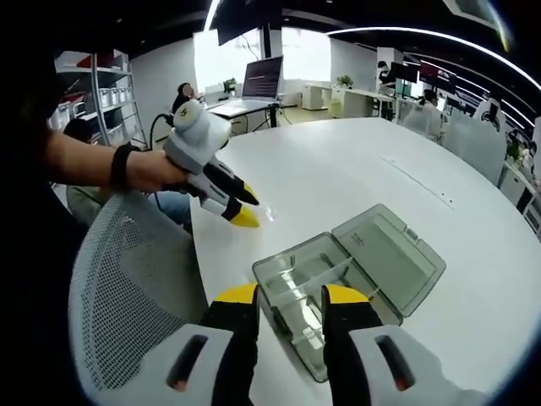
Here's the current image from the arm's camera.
Question: What depth would a depth sensor at the camera report for the surface at (172, 214)?
Answer: 758 mm.

Question: How far is the thin divider @ (330, 271) from me, looking through this camera?
Answer: 198 mm.

Question: Let me know the depth of the white table @ (355, 169).
Answer: 466 mm.

Question: How far is the surface at (387, 284) from where the picture was taken?
Answer: 183 mm.

Question: What's the distance from my viewpoint to the surface at (233, 275)?
Answer: 248 mm.

Question: What's the distance between the surface at (206, 233) and the white table @ (355, 169)?
Answer: 409 mm.

Question: How far is the surface at (160, 91) from me, looking through this camera?
Answer: 2905 mm.

